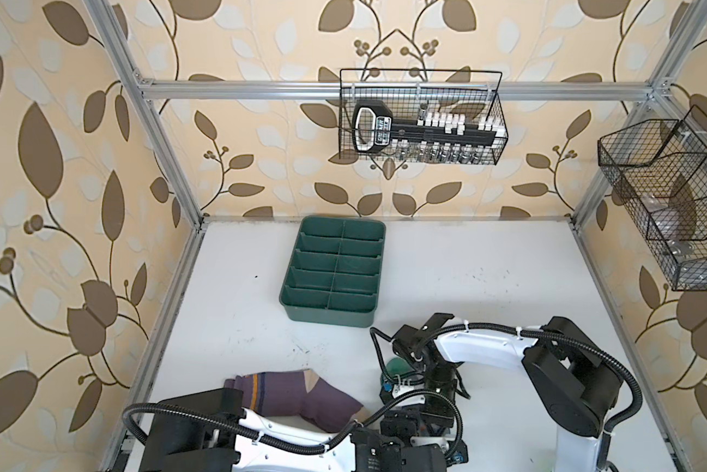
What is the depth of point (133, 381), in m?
0.955
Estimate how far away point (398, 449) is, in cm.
58.9
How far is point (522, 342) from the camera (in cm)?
53.8
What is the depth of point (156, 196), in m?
1.055
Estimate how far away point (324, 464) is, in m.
0.504
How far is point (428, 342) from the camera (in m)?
0.660
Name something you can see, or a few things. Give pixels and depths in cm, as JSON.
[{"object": "black tool in basket", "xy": [376, 128], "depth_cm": 84.7}, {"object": "green divided plastic tray", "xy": [330, 279], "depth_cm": 101.2}]
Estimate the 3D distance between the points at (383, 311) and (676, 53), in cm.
85.7
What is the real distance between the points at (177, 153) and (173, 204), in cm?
14.7
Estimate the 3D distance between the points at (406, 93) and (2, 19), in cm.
71.9
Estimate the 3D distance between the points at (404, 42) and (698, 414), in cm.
99.0
